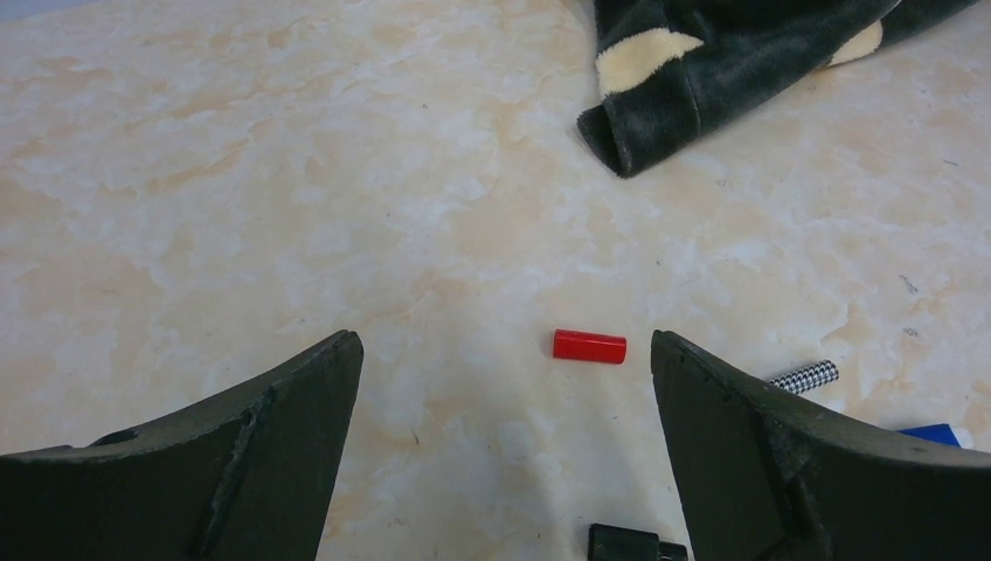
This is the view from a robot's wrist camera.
Work out how far left or right the red cap is from the claw. It comes to 33 millimeters to the right.
